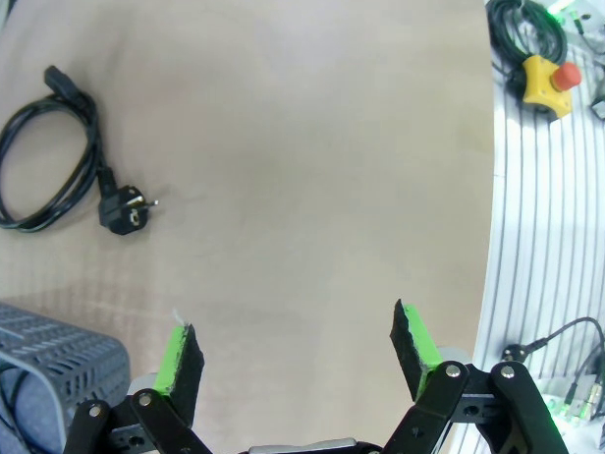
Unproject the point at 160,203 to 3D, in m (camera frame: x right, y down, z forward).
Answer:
(-0.121, -0.020, 0.287)

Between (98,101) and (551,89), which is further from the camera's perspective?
(551,89)

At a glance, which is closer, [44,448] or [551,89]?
[44,448]

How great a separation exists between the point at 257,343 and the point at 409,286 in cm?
13.5

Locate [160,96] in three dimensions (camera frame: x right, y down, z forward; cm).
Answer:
(-12.9, -11.9, 29.3)

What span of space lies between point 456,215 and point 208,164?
21.9cm

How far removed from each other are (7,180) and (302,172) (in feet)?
1.02

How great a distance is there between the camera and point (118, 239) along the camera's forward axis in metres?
0.28

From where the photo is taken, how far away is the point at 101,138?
0.29 meters

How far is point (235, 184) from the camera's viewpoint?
0.29 m

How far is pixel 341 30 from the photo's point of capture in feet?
1.00

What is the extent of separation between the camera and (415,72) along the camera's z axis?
30.3 cm

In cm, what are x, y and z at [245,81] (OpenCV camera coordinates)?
(-5.1, -13.0, 29.7)

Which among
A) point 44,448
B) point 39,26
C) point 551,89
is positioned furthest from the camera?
point 551,89

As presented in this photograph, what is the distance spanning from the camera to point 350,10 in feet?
1.00

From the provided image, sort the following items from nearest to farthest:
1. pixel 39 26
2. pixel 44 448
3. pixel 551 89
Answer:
pixel 44 448 < pixel 39 26 < pixel 551 89

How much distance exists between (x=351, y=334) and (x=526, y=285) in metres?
0.32

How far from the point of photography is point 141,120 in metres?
0.29

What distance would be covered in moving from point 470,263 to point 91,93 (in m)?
0.39

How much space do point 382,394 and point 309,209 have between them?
0.17 metres

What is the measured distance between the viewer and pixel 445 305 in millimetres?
289

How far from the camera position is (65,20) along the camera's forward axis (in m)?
0.30
